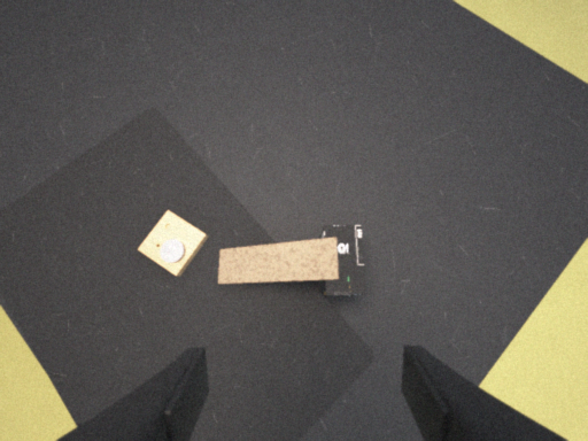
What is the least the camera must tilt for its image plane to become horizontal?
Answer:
16 deg
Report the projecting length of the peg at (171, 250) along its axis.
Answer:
0.4 in
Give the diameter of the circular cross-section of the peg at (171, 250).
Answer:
1.3 in
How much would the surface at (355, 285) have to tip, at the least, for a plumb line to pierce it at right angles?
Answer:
0 deg
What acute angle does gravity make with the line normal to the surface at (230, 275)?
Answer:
26 deg
